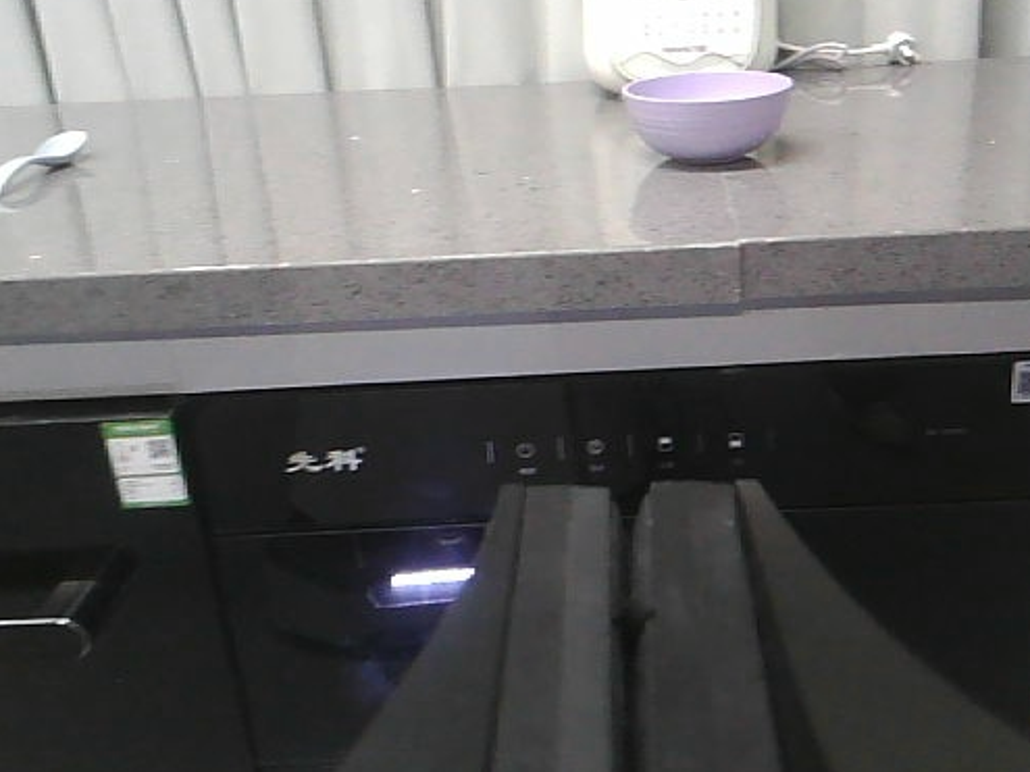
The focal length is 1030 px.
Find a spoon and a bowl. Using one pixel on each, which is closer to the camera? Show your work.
Spoon: pixel (61, 146), depth ≈ 93.4 cm
Bowl: pixel (708, 119), depth ≈ 76.5 cm
Comparison: 76.5 < 93.4
Answer: bowl
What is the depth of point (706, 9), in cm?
102.5
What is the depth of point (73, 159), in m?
0.936
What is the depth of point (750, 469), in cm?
70.1
